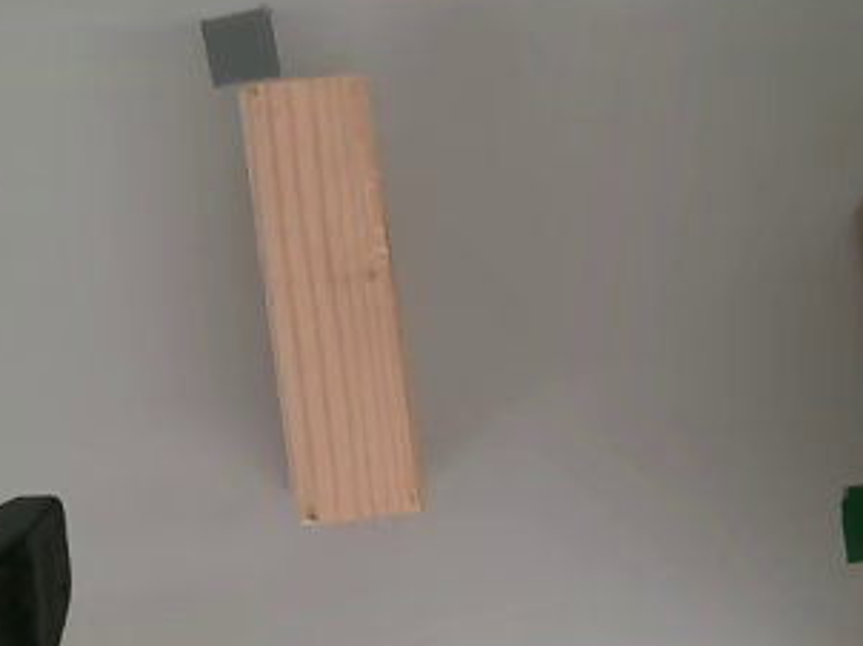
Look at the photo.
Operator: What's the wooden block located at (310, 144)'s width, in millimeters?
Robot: 34 mm
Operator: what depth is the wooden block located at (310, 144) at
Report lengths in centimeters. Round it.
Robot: 31 cm
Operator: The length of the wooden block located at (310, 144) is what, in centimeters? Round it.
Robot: 12 cm
